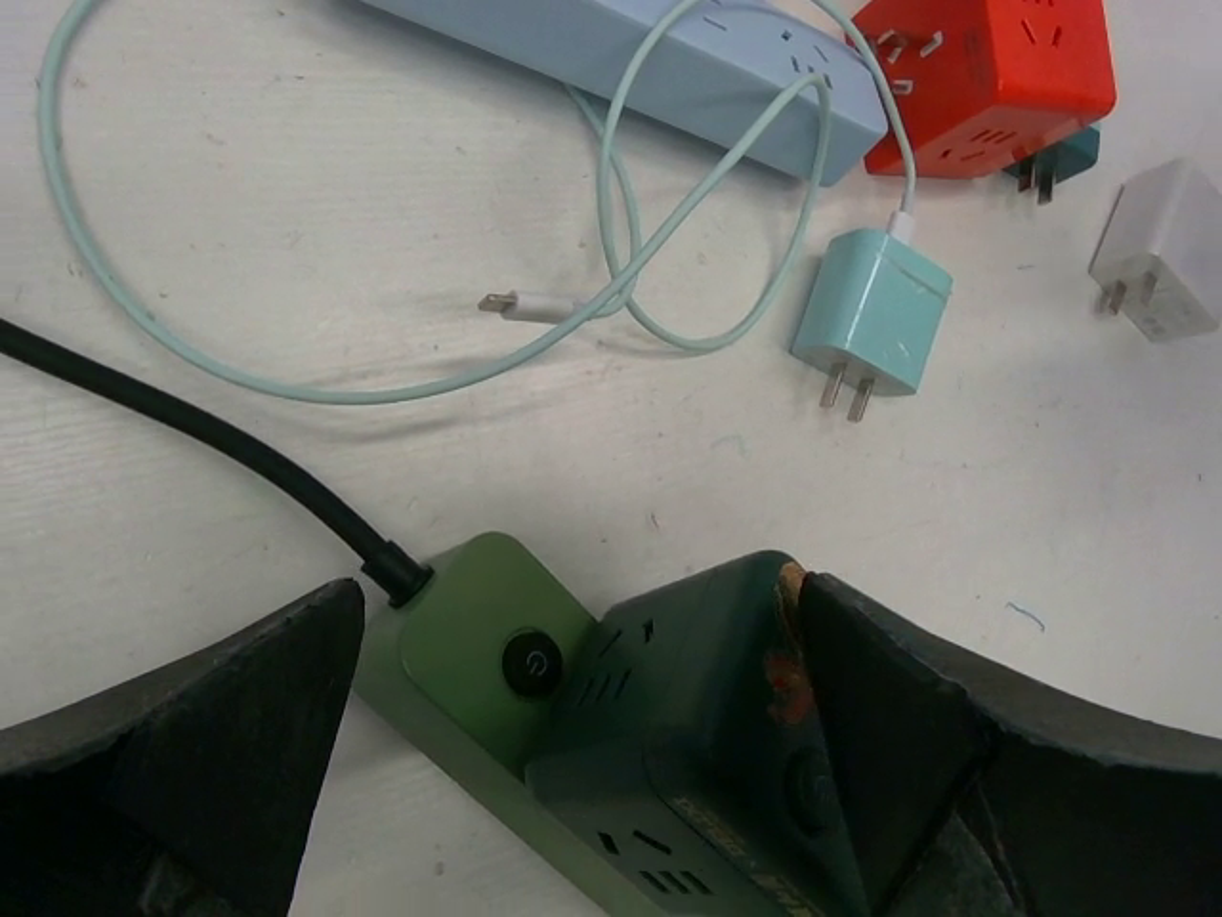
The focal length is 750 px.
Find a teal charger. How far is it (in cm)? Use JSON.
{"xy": [881, 297], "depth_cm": 23.8}
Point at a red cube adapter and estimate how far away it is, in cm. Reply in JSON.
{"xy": [995, 77], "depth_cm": 22.6}
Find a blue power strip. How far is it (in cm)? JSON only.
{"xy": [732, 52], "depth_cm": 20.9}
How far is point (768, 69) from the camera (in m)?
0.21
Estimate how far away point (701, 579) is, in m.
0.16
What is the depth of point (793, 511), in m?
0.25
